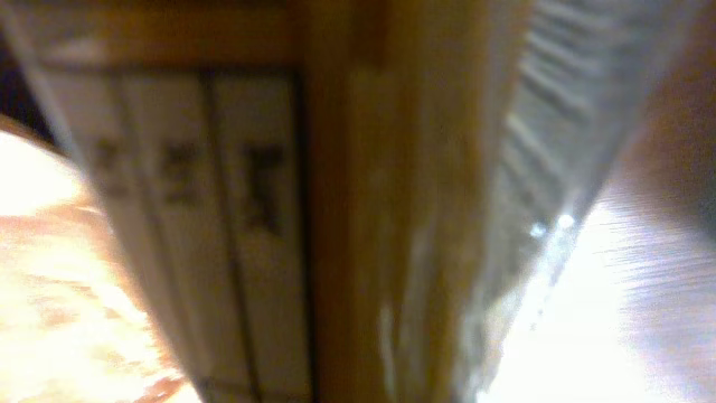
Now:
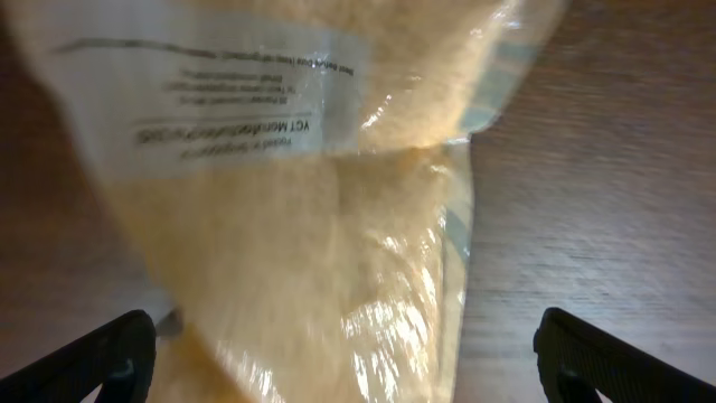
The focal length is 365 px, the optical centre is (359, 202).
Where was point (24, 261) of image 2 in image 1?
out of view
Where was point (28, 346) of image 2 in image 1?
out of view
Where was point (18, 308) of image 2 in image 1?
out of view
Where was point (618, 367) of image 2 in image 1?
on the gripper
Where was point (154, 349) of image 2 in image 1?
on the gripper
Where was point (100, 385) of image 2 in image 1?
on the gripper
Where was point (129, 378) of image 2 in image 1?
on the gripper
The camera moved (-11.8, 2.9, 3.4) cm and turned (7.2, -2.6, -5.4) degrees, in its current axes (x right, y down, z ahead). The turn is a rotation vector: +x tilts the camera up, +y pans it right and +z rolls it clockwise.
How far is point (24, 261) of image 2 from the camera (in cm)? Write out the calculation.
Match in image 1: out of view, so can't triangulate
Estimated depth ≈ 12.4 cm
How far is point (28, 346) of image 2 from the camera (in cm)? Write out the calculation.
Match in image 1: out of view, so can't triangulate
Estimated depth ≈ 13.8 cm
